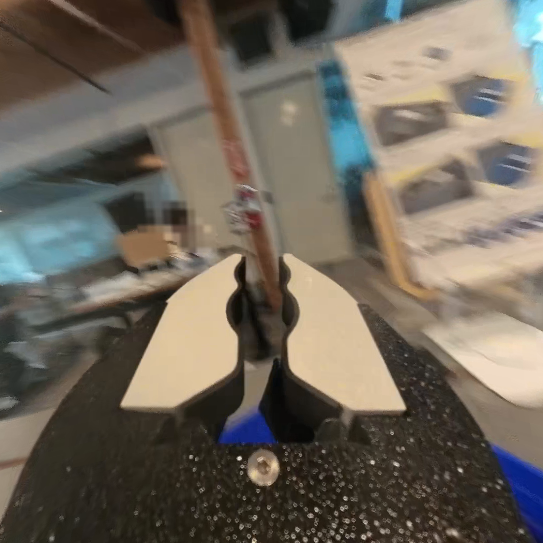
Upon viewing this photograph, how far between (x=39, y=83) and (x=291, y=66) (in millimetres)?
3143

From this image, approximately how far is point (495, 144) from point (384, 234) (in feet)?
0.727

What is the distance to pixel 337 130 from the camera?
363.2 cm

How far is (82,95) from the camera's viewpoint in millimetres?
3454

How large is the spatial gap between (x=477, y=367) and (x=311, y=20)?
3.944m

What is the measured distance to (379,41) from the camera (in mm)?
486

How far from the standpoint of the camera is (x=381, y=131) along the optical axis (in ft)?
1.549

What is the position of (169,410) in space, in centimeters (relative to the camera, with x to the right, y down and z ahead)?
(-2.3, 3.2, 6.1)

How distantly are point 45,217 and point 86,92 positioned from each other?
186.0cm

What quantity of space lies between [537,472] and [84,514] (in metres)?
0.329

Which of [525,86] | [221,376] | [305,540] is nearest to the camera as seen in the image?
[305,540]

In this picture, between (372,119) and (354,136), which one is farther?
(354,136)

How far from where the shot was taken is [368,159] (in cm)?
372.6

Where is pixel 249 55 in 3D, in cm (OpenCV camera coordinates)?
(-27.3, -257.6, 333.4)

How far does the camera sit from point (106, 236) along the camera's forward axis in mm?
4021

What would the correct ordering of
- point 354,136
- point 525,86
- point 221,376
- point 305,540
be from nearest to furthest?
point 305,540 < point 221,376 < point 525,86 < point 354,136

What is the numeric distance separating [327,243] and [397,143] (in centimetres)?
356.8

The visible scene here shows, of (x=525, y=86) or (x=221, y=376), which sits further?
(x=525, y=86)

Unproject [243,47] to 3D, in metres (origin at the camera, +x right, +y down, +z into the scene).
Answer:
(-0.344, -2.656, 3.310)

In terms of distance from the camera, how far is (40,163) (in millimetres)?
3680

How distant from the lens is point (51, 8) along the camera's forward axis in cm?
268.4

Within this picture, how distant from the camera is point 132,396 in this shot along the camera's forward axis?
2.49 inches

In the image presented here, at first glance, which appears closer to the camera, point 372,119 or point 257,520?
point 257,520
